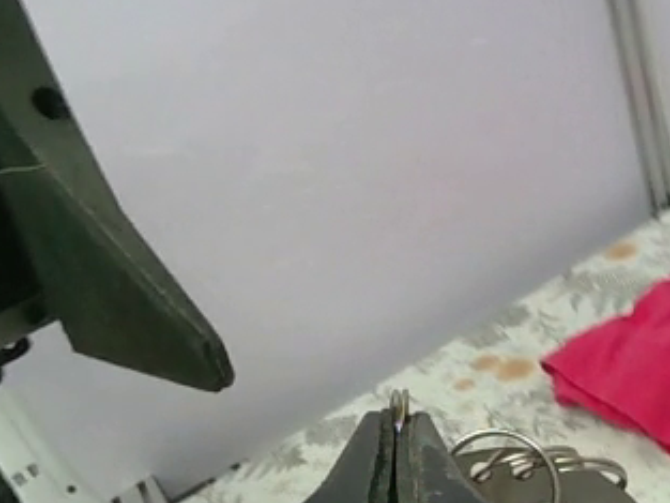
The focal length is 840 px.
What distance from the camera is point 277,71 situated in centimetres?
86.6

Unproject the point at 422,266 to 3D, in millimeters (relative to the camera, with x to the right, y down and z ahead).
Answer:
(103, 18, 974)

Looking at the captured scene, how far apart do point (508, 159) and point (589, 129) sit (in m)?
0.12

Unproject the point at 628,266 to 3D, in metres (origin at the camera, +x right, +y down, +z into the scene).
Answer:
(0.333, 0.016, 0.930)

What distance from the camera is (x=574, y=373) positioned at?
747mm

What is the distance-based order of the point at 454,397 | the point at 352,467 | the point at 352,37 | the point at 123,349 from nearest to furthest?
the point at 352,467 < the point at 123,349 < the point at 454,397 < the point at 352,37

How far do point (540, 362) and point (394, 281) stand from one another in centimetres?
22.5

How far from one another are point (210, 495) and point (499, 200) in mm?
472

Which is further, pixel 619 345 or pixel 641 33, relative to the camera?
pixel 641 33

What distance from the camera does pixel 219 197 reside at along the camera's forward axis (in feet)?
2.85

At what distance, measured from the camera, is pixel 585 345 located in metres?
0.78

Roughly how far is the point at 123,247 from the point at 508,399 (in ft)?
2.16

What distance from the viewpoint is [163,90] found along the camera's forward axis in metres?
0.83

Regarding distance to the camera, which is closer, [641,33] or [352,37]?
[352,37]

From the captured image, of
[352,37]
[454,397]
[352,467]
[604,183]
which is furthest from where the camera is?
[604,183]

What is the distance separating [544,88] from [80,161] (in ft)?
2.84

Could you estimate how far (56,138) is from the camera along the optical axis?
19.8 cm

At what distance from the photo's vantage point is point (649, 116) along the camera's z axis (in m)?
1.03

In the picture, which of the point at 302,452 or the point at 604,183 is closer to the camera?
the point at 302,452

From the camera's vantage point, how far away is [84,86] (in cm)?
80.1

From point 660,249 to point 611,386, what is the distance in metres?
0.29

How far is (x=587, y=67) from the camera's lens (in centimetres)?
100.6

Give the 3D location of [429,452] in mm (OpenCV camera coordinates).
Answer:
(14, 29, 118)
